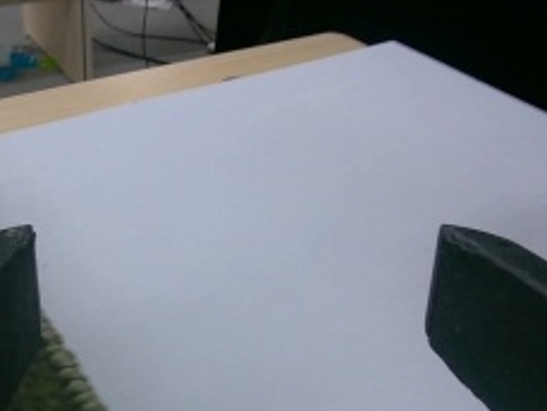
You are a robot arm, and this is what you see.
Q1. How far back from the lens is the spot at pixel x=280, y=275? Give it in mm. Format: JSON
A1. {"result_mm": 351}

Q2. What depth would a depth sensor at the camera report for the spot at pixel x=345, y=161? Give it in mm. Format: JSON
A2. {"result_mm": 477}

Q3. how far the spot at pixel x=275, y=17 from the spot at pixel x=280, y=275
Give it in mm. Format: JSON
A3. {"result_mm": 1355}

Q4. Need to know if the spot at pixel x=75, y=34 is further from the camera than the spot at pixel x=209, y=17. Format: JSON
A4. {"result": false}

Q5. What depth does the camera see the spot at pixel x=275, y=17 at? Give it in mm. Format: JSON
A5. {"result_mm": 1564}

